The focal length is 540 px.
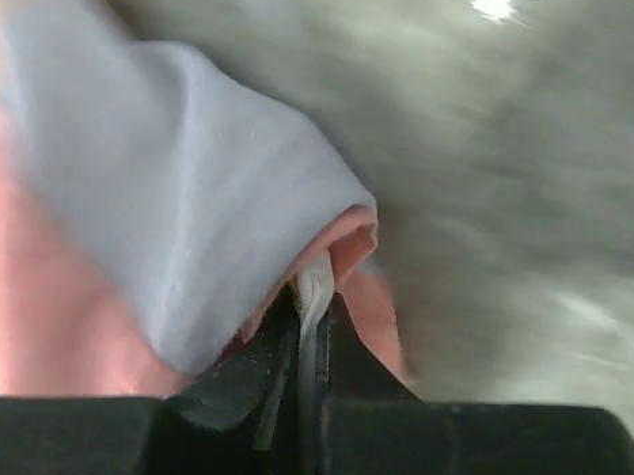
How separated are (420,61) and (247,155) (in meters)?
0.048

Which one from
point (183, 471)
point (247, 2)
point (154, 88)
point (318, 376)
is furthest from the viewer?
point (154, 88)

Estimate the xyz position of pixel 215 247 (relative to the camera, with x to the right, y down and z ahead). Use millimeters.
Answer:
(-24, 2, 128)

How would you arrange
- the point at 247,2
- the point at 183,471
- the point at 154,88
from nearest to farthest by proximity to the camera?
the point at 183,471 < the point at 247,2 < the point at 154,88

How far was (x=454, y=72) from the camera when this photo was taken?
0.302 ft

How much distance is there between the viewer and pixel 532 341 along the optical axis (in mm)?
129

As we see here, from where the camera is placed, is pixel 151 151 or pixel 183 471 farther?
pixel 151 151

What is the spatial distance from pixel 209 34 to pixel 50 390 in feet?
0.348

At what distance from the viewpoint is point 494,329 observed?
136 mm

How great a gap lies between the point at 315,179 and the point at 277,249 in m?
0.018

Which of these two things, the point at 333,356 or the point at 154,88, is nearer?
the point at 333,356

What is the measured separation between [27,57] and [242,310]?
0.287 ft

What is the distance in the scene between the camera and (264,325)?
116 mm

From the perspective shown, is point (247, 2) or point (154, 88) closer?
point (247, 2)

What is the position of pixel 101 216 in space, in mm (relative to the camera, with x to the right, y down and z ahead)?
(-58, -6, 145)

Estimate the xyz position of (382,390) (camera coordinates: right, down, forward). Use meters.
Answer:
(0.010, 0.023, 0.081)

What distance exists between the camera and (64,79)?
13.9cm

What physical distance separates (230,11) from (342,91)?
3.2cm

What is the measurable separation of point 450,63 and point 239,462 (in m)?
0.072

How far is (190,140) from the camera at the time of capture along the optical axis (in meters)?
0.130

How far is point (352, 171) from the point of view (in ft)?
0.425

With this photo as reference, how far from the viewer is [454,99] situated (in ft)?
0.315

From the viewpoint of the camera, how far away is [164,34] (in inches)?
5.60
